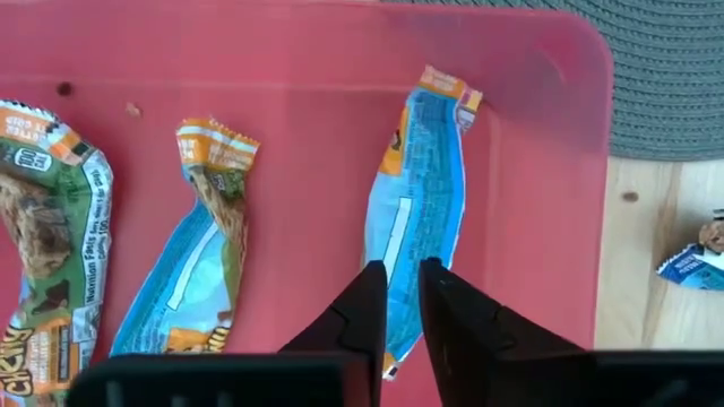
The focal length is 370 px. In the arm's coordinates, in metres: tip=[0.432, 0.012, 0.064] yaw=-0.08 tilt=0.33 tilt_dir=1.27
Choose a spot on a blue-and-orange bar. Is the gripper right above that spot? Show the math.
Blue-and-orange bar: at (413, 193)
Spot straight below the gripper: (384, 253)
Offset right in the picture ≈ 0.011 m
Offset up in the picture ≈ 0.023 m
Picture right, in the arm's axes = (cos(yaw), sin(yaw)) = (cos(-0.08), sin(-0.08)) = (0.997, -0.080)
Picture up, in the arm's axes = (-sin(yaw), cos(yaw)) = (0.080, 0.997)
Move = offset right * picture right + offset up * picture up = 0.011 * (0.997, -0.080) + 0.023 * (0.080, 0.997) = (0.013, 0.022) m
Target = tip + move = (0.432, 0.012) + (0.013, 0.022) = (0.445, 0.034) m
Length of the move = sqrt(0.013^2 + 0.022^2) = 0.026 m
Lined up (within 0.02 m)? 0.026 >= 0.02, so no
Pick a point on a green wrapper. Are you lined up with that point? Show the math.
Green wrapper: at (41, 244)
Spot straight below the gripper: (384, 253)
Offset right in the picture ≈ -0.132 m
Offset up in the picture ≈ 0.004 m
Picture right, in the arm's axes = (cos(yaw), sin(yaw)) = (cos(-0.08), sin(-0.08)) = (0.997, -0.080)
Picture up, in the arm's axes = (-sin(yaw), cos(yaw)) = (0.080, 0.997)
Move = offset right * picture right + offset up * picture up = -0.132 * (0.997, -0.080) + 0.004 * (0.080, 0.997) = (-0.131, 0.015) m
Target = tip + move = (0.432, 0.012) + (-0.131, 0.015) = (0.301, 0.027) m
Length of the move = sqrt((-0.131)^2 + 0.015^2) = 0.132 m
Lined up (within 0.02 m)? 0.132 >= 0.02, so no
